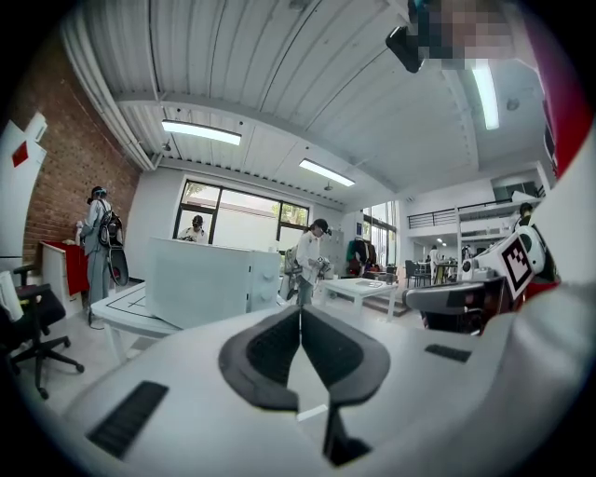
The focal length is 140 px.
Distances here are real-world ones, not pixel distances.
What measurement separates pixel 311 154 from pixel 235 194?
214.7 cm

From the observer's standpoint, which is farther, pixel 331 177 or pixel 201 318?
pixel 331 177

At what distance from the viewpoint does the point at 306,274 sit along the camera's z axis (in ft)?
5.340

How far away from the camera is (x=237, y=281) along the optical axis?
307mm

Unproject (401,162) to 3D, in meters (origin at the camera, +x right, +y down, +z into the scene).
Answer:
(1.933, -1.412, 2.125)

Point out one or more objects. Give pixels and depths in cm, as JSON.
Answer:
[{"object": "microwave", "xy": [209, 279], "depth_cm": 30.4}]

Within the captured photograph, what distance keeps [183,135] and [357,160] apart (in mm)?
3191

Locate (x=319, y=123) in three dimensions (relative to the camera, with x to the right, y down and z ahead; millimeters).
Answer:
(288, -1612, 1659)

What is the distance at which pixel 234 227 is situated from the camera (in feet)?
10.789

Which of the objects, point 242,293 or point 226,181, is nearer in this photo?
point 242,293

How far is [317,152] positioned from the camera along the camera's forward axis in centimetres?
231.7

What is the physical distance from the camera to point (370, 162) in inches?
91.59

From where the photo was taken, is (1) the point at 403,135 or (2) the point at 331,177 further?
(2) the point at 331,177

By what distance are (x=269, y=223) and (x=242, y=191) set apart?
1.101 meters

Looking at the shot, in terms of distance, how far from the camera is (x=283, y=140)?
6.832 feet

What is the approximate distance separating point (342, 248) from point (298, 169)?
2545 millimetres

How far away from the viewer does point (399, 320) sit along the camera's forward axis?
1849 mm

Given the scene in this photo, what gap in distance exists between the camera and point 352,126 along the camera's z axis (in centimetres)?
162.6
